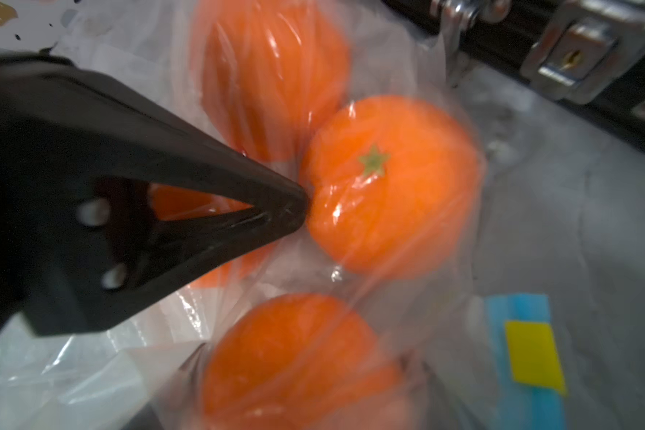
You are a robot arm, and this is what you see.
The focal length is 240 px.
Input: How far should you strafe to line up with the orange at pixel (393, 168)? I need it in centimeters.
Output: That's 3.2cm to the right.
Input: Quick one: depth of the orange at pixel (393, 168)? I need it in centimeters.
Output: Its depth is about 9.0cm.
Input: On the wrist camera, does the arm need to shift up or down to be pointed dead at the orange at pixel (393, 168)?
Output: It's up.
